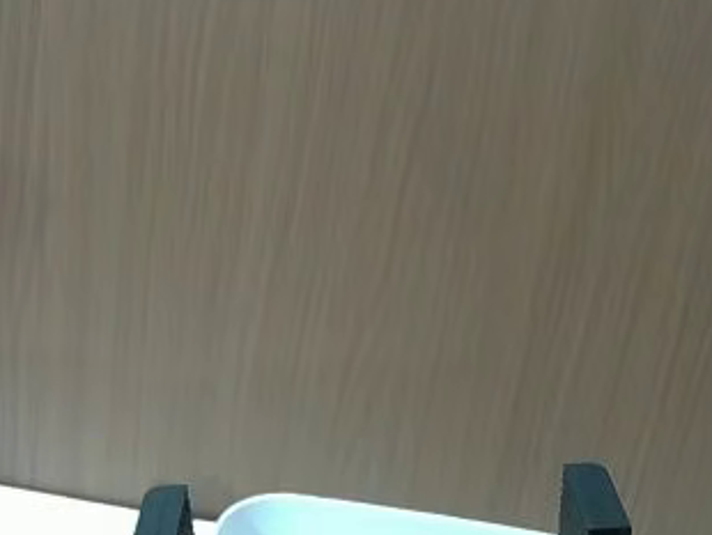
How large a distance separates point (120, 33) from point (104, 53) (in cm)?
1.4

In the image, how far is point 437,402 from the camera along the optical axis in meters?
0.51

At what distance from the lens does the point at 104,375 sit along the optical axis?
516 mm

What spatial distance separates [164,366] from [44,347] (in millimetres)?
69

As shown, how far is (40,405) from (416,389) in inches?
8.56

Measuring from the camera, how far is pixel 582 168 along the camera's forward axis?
44.8 cm

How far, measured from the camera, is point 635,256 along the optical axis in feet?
1.52

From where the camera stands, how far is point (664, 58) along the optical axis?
0.42 m

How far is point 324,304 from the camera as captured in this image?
1.602 feet

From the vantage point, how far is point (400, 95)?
1.453 feet

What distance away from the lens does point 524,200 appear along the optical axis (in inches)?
17.99

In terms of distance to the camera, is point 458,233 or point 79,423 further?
point 79,423

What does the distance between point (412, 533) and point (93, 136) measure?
0.25 metres

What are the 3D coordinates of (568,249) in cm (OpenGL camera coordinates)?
(10.9, 1.0, -46.5)

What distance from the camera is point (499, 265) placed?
472 mm

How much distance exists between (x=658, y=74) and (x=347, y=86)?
149 mm

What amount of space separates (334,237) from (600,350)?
15.4 cm

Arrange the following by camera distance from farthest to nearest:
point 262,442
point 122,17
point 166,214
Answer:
1. point 262,442
2. point 166,214
3. point 122,17

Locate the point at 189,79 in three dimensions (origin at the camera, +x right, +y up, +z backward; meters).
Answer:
(-0.083, 0.094, -0.449)

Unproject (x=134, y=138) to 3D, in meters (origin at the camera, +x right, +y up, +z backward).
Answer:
(-0.114, 0.066, -0.462)

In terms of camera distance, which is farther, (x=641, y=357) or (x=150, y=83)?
(x=641, y=357)

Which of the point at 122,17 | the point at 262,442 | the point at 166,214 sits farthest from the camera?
the point at 262,442

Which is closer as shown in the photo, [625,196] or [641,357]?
[625,196]
